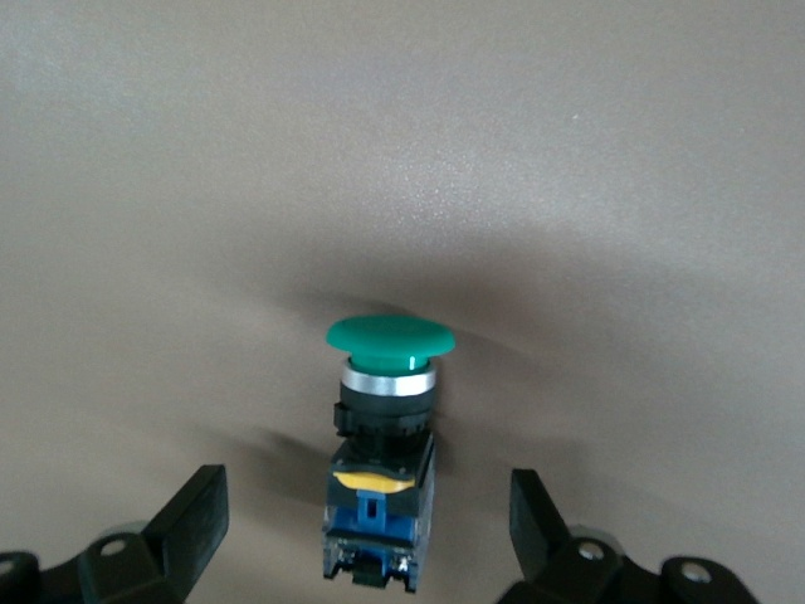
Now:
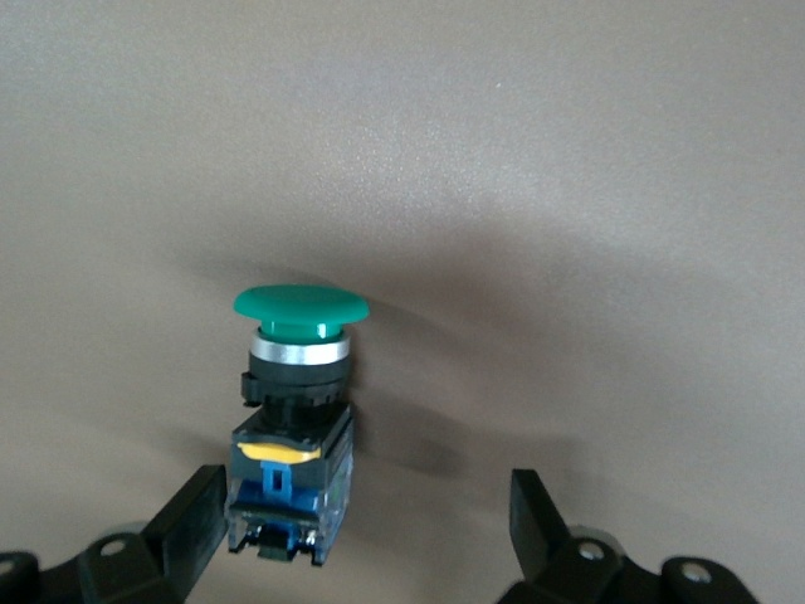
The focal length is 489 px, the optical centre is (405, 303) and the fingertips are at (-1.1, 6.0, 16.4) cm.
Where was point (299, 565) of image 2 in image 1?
[392, 591]
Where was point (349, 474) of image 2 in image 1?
[432, 499]
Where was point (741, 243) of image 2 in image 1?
out of view
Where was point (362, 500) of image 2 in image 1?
[442, 523]
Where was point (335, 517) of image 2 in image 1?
[423, 543]
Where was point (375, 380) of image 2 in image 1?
[454, 406]
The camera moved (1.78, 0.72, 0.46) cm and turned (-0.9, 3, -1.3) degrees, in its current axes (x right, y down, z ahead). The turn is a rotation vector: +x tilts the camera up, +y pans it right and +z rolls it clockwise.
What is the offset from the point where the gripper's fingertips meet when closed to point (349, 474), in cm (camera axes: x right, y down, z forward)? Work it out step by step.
In image 1: (432, 499)
Lens distortion: small
Corrected for the turn = (432, 499) rotated by (0.9, -3, 1.3) degrees = (402, 490)
Shift in x = 402 - 349 = 53 px
Pixels from centre = 402 - 405 = -3 px
Depth = (focal length * move right - pixels from centre * move ahead) / shift = (489 * 1.78 - (-3) * 0.46) / 53 = (870.42 - (-1.38)) / 53 = 871.8 / 53 = 16.4 cm
Right of the camera = (x - centre x) * depth / focal length = (349 - 405) * 16.4 / 489 = -1.9 cm
Down from the camera = (y - centre y) * depth / focal length = (474 - 303) * 16.4 / 489 = 5.7 cm
From the fingertips = (right, down, depth) - fingertips = (-1.9, 5.7, 16.4) - (-1.1, 6.0, 16.4) = (-0.8, -0.3, 0.0) cm
Is that point where the fingertips would close? yes
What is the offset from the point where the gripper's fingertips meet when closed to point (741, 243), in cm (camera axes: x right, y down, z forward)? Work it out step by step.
In image 1: out of view, so can't triangulate
Depth by eye: about 14.6 cm
Right of the camera: about 10.2 cm
Down from the camera: about -1.8 cm
From the fingertips = (right, down, depth) - fingertips = (10.2, -1.8, 14.6) - (-1.1, 6.0, 16.4) = (11.3, -7.8, -1.8) cm
Is that point where the fingertips would close? no
